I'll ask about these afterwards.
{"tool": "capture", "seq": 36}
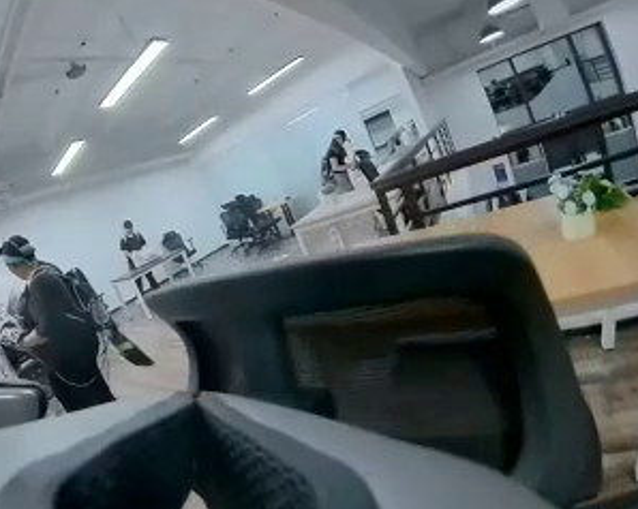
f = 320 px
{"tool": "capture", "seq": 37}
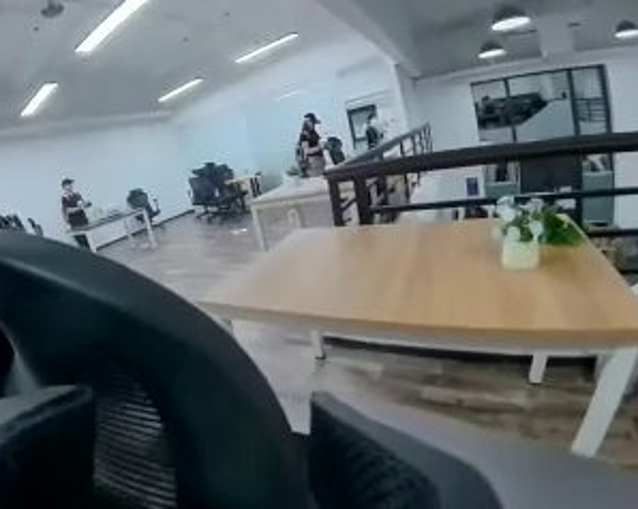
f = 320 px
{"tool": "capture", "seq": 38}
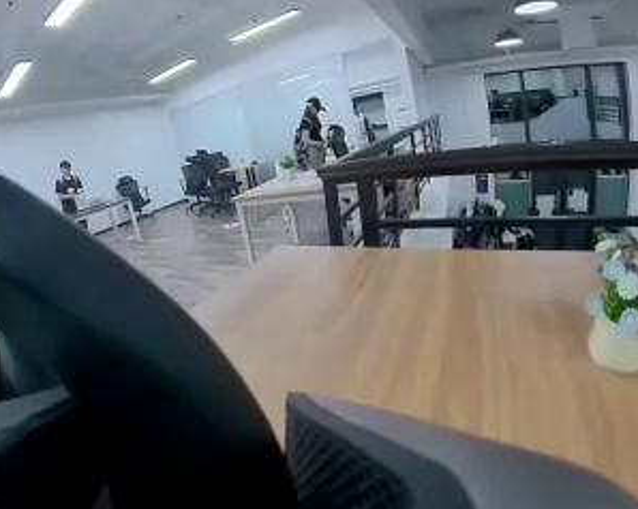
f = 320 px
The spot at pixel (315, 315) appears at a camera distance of 0.9 metres.
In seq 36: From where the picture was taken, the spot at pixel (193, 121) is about 6.3 metres away.
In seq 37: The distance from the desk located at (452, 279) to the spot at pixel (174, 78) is 7.5 metres.
